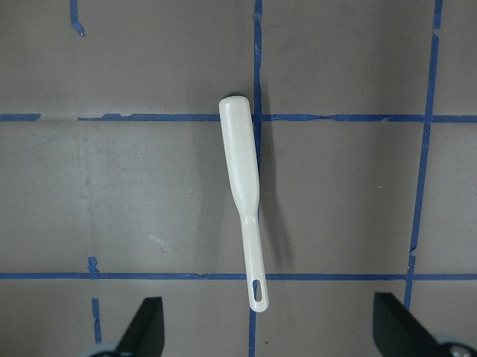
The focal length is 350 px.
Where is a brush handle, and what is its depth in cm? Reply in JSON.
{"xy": [234, 108], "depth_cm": 44.1}
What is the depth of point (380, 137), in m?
0.486
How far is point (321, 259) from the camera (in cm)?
52.2
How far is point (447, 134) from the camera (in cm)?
48.5
